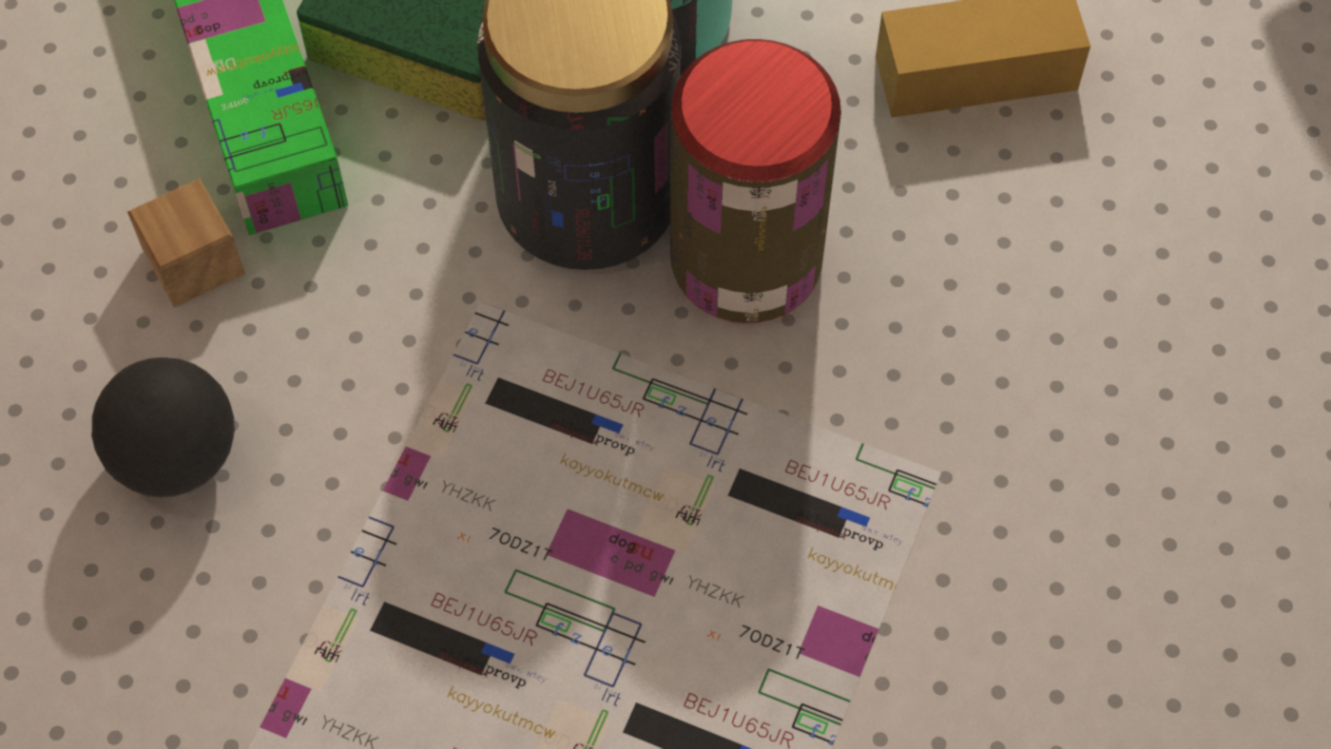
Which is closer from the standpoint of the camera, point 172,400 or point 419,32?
point 172,400

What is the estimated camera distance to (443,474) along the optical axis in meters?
0.936

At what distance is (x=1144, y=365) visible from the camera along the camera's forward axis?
3.150ft

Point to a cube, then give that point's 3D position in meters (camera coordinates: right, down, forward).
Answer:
(186, 242), at (-0.201, -0.055, 0.948)

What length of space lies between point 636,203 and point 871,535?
0.168m

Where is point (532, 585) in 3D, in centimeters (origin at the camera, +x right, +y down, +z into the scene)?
(-5.4, 8.5, 91.4)

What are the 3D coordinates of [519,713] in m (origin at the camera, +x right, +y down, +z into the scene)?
(-0.057, 0.133, 0.889)

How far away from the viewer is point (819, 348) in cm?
96.4

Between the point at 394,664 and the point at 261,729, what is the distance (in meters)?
0.057

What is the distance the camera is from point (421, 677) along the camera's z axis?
896mm

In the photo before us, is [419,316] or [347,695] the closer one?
[347,695]

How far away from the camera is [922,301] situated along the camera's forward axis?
974 mm

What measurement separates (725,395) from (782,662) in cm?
12.1

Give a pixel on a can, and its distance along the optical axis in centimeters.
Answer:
(751, 178), 86.3 centimeters

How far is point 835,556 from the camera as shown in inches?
36.20

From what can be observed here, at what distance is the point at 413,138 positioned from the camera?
101.2cm

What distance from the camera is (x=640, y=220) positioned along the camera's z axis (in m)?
0.952

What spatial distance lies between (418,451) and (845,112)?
250 millimetres
